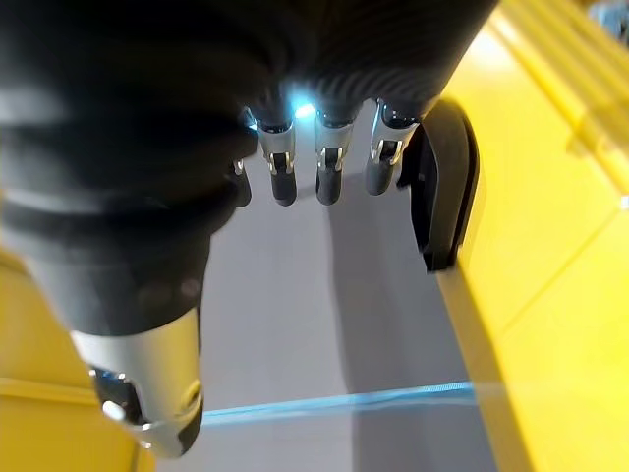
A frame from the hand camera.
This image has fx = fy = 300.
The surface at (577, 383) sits 27.3 cm from the camera.
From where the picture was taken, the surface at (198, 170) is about 5.6 cm away.
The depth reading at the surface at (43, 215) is 5.0 cm.
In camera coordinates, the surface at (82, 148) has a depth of 4.7 cm.
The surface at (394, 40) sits 7.4 cm from the camera.
